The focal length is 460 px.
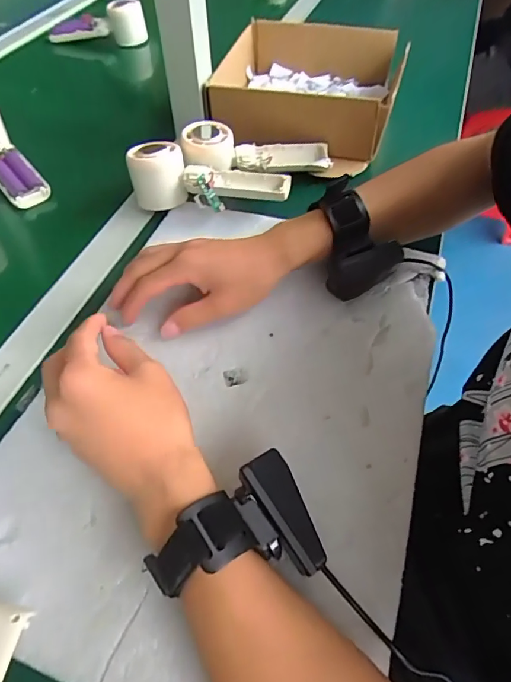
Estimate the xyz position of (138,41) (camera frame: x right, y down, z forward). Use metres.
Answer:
(-0.204, -0.522, 0.809)

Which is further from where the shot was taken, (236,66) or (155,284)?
(236,66)

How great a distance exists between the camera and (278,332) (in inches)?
15.34

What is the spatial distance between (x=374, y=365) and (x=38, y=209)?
0.419m

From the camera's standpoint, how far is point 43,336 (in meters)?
0.406

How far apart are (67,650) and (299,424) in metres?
0.194

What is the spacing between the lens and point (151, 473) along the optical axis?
0.839 feet

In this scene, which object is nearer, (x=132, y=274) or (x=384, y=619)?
(x=384, y=619)

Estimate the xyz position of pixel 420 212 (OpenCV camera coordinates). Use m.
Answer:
(0.146, -0.114, 0.410)

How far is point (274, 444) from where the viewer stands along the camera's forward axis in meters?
0.331

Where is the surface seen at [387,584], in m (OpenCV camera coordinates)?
(0.079, 0.146, 0.279)

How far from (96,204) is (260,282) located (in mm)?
273

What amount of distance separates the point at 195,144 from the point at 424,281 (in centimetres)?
27.1

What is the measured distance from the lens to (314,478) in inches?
12.40

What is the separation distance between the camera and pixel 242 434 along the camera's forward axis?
1.107 feet

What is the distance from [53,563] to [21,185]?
1.322 feet

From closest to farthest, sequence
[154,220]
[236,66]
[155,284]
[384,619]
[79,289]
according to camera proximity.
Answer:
[384,619], [155,284], [79,289], [154,220], [236,66]

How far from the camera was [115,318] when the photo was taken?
40.4cm

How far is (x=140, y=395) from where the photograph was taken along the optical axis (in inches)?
10.85

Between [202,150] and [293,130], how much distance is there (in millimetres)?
119

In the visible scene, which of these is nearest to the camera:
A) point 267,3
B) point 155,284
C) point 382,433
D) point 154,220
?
point 382,433

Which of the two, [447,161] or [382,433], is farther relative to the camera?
[447,161]

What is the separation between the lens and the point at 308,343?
0.384m
